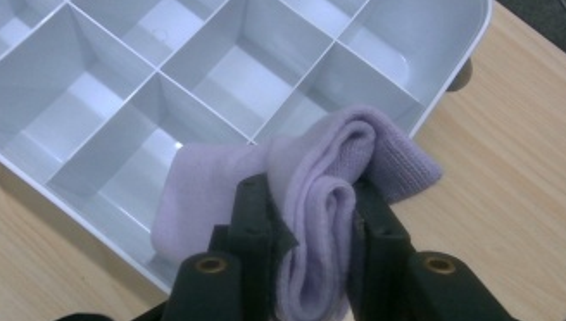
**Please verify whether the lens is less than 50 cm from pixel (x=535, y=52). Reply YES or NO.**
YES.

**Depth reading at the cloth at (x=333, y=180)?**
Roughly 8.5 cm.

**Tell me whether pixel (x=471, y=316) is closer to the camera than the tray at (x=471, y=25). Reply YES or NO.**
YES.

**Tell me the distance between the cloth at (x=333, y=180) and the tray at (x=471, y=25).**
Roughly 18.7 cm.

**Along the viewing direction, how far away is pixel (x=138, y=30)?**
Roughly 25.9 cm.

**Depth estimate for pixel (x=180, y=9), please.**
Roughly 26.9 cm.

